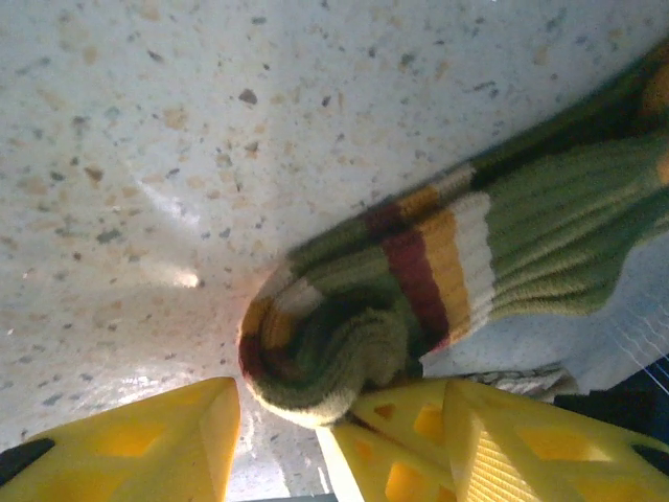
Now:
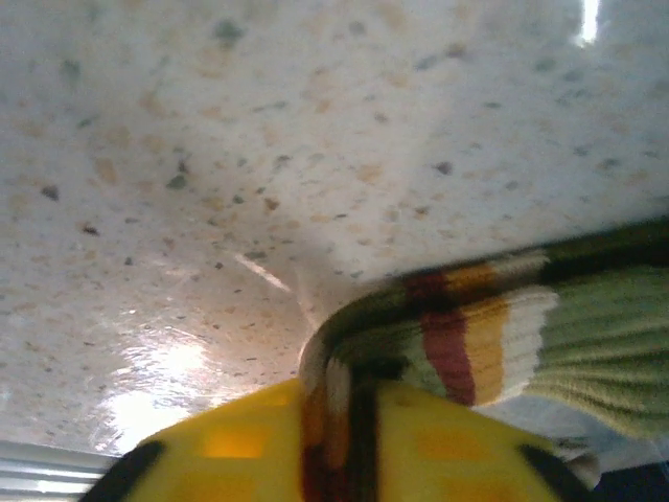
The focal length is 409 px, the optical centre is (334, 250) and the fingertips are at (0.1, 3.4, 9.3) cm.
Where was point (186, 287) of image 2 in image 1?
[55, 289]
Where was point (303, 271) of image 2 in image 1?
[169, 241]
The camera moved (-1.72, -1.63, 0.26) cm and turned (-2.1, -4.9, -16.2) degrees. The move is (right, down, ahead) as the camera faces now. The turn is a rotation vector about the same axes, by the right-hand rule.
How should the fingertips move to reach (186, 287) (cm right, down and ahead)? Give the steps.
In image 1: (55, 289)
Lens distortion: small
Without the rotation = (55, 289) rotated by (2.1, 4.9, 16.2) degrees = (105, 202)
Disparity in y = 202 - 287 = -85 px
Pixels from centre = 202 - 250 = -48 px
Depth = (focal length * move down - pixels from centre * move ahead) / disparity = (409 * (-1.63) - (-48) * 0.26) / (-85) = (-666.67 - (-12.48)) / (-85) = -654.19 / (-85) = 7.7 cm
Right of the camera = (x - centre x) * depth / focal length = (186 - 334) * 7.7 / 409 = -2.8 cm
Down from the camera = (y - centre y) * depth / focal length = (287 - 250) * 7.7 / 409 = 0.7 cm
Offset = (right, down, depth) - fingertips = (-2.8, 0.7, 7.7) - (0.1, 3.4, 9.3) = (-2.9, -2.7, -1.6) cm
Between the fingers? no
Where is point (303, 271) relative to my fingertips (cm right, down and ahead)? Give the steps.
In image 1: (169, 241)
Lens distortion: small
Without the rotation = (169, 241) rotated by (2.1, 4.9, 16.2) degrees = (218, 187)
Disparity in x = 218 - 303 = -85 px
Pixels from centre = 218 - 334 = -116 px
Depth = (focal length * move right - pixels from centre * move ahead) / disparity = (409 * (-1.72) - (-116) * 0.26) / (-85) = (-703.48 - (-30.16)) / (-85) = -673.32 / (-85) = 7.9 cm
Right of the camera = (x - centre x) * depth / focal length = (303 - 334) * 7.9 / 409 = -0.6 cm
Down from the camera = (y - centre y) * depth / focal length = (271 - 250) * 7.9 / 409 = 0.4 cm
Offset = (right, down, depth) - fingertips = (-0.6, 0.4, 7.9) - (0.1, 3.4, 9.3) = (-0.7, -3.0, -1.4) cm
Between the fingers? no
